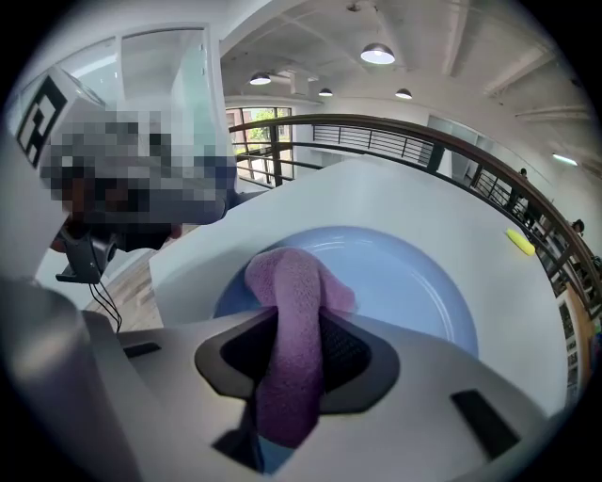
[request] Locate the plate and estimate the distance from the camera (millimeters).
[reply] (404, 282), 146mm
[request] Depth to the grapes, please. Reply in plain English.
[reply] I don't see any grapes in this image.
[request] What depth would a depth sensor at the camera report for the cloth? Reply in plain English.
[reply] The range from the camera to the cloth is 100mm.
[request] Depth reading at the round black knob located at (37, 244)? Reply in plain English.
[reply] I can't find the round black knob in this picture.
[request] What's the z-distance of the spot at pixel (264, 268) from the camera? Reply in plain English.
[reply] Along the camera's viewing axis, the spot at pixel (264, 268) is 122mm out.
